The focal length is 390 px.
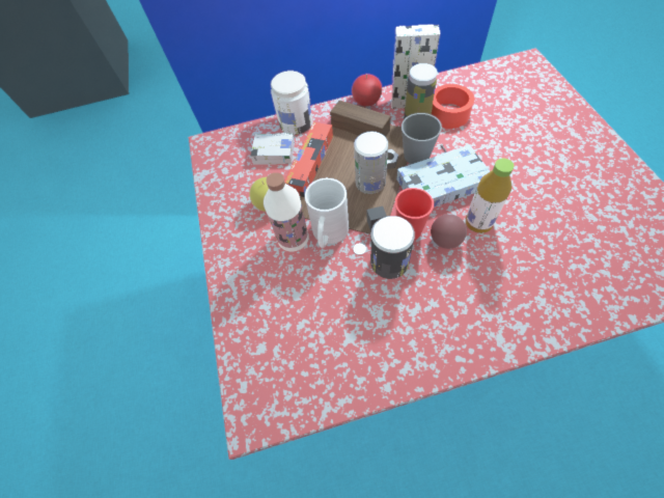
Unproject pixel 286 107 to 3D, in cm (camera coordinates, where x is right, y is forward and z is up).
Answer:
(-10.2, 87.2, 32.0)

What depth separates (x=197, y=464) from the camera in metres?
1.206

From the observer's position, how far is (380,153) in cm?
73.4

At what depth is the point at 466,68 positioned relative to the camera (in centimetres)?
102.3

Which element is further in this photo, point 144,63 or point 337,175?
point 144,63

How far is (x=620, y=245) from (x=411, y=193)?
41.1cm

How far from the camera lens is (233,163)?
918mm

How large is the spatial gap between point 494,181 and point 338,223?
28.1 cm

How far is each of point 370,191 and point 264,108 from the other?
2.037 feet

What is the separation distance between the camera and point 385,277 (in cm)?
72.9

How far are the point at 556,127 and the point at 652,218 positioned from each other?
0.283 metres

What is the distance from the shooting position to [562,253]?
0.735 metres

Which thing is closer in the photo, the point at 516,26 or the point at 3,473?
the point at 3,473

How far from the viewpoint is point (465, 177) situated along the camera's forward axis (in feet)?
2.610

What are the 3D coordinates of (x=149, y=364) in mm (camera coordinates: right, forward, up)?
(-649, 1377, -412)

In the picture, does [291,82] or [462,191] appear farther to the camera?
[291,82]

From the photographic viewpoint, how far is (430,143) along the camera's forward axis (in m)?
0.800
